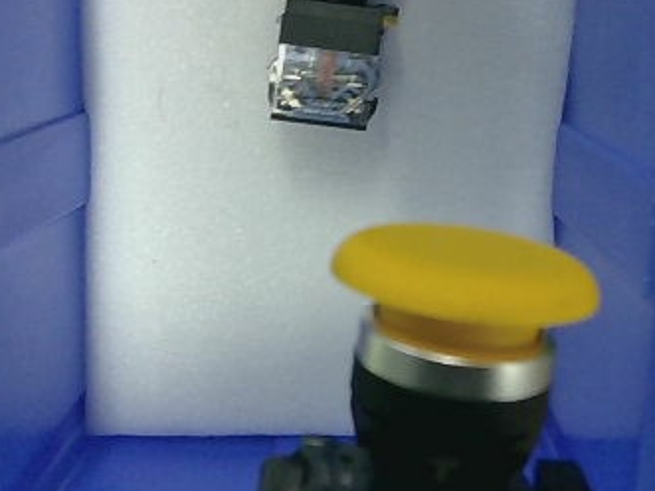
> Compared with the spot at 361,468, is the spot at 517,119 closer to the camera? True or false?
false
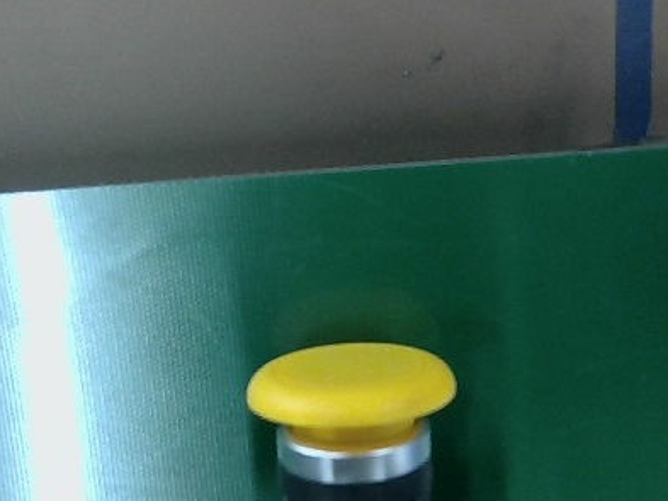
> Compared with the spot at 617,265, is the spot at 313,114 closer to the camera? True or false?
false
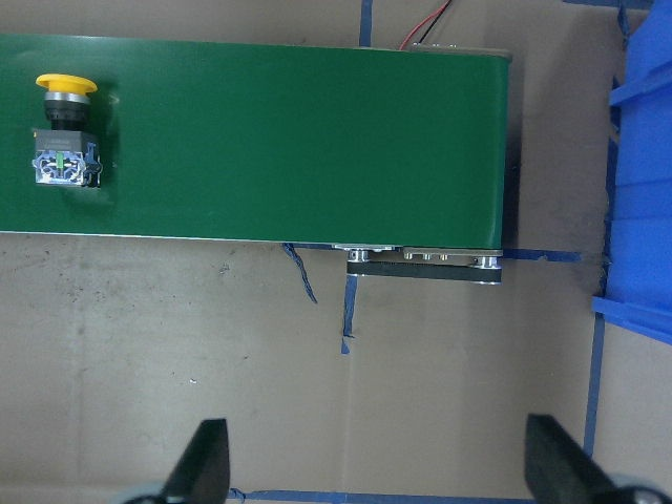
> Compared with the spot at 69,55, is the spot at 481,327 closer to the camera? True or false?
false
